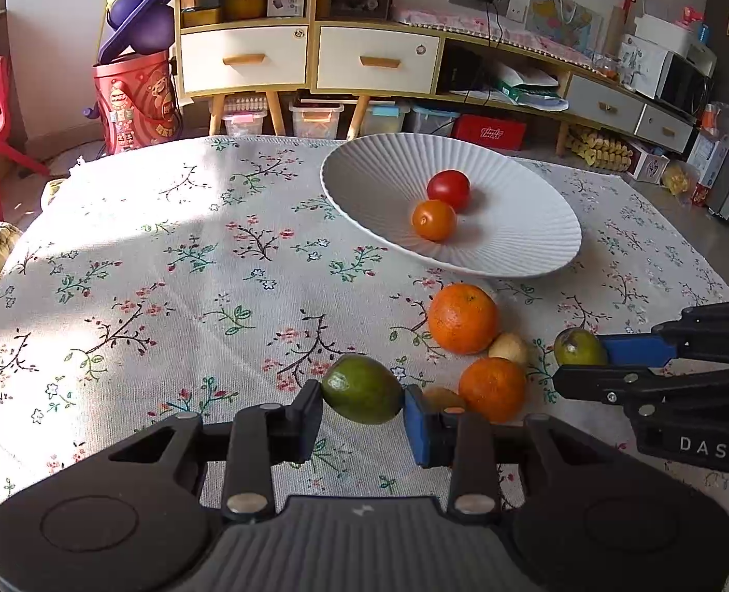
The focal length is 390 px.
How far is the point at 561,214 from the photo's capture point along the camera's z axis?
0.292 metres

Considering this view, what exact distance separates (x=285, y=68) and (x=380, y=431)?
3.581ft

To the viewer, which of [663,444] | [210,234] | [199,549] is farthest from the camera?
[210,234]

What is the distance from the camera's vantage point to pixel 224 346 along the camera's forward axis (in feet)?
0.683

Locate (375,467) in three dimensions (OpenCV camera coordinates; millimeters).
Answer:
(5, 81, 171)

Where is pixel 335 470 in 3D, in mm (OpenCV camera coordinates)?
(-13, 81, 167)

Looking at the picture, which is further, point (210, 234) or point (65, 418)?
point (210, 234)

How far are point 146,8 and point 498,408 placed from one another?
4.003 feet

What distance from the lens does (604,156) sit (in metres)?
1.390

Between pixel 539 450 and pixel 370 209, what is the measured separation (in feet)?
0.760

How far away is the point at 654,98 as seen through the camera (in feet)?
3.780

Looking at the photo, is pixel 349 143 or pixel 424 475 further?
pixel 349 143

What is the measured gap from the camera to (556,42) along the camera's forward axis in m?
1.243

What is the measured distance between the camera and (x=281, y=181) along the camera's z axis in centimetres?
34.4

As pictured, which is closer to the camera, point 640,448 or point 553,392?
point 640,448

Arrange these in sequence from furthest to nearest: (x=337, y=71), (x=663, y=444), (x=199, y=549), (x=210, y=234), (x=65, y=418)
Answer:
(x=337, y=71) > (x=210, y=234) > (x=65, y=418) > (x=663, y=444) > (x=199, y=549)

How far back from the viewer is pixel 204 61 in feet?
2.882

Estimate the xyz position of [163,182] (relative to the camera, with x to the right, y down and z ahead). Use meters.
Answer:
(-0.186, -0.106, 0.314)

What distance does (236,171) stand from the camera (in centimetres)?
34.0

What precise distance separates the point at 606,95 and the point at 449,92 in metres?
0.710

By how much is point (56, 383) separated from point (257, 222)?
0.637 feet

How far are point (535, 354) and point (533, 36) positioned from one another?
139.9cm

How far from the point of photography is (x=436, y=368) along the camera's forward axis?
217mm
